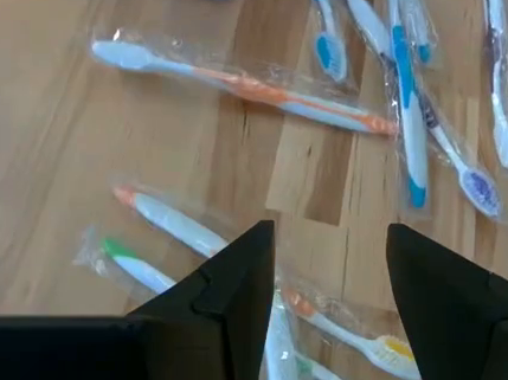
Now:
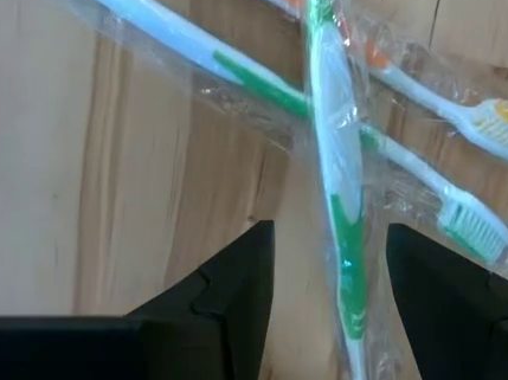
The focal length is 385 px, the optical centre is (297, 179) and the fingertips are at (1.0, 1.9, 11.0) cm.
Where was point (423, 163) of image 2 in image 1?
out of view
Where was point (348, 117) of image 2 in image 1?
[287, 353]
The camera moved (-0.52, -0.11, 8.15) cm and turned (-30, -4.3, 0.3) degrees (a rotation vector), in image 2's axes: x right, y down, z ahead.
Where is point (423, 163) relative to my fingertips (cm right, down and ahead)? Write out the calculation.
Match in image 1: out of view, so can't triangulate
Depth by eye ≈ 13.7 cm
Right of the camera = (x - centre x) × depth / focal length = (423 - 297) × 13.7 / 385 = 4.5 cm
Down from the camera = (y - centre y) × depth / focal length = (163 - 179) × 13.7 / 385 = -0.6 cm
Offset = (right, down, depth) - fingertips = (4.5, -0.6, 13.7) - (1.0, 1.9, 11.0) = (3.5, -2.5, 2.7) cm
Would closing now pinch that exact spot? no
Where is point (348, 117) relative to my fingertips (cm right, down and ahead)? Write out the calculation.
Match in image 1: (287, 353)
Lens distortion: small
With the camera's turn undone = (287, 353) rotated by (30, 4.3, -0.3) degrees = (317, 141)
Disparity in x = 317 - 348 = -31 px
Pixels from centre = 317 - 297 = 20 px
Depth = (focal length × move right - pixels from centre × move ahead) / disparity = (385 × (-0.52) - 20 × 8.15) / (-31) = (-200.2 - 163) / (-31) = -363.2 / (-31) = 11.7 cm
Right of the camera = (x - centre x) × depth / focal length = (348 - 297) × 11.7 / 385 = 1.5 cm
Down from the camera = (y - centre y) × depth / focal length = (117 - 179) × 11.7 / 385 = -1.9 cm
Offset = (right, down, depth) - fingertips = (1.5, -1.9, 11.7) - (1.0, 1.9, 11.0) = (0.5, -3.8, 0.7) cm
Would closing now pinch that exact spot? no
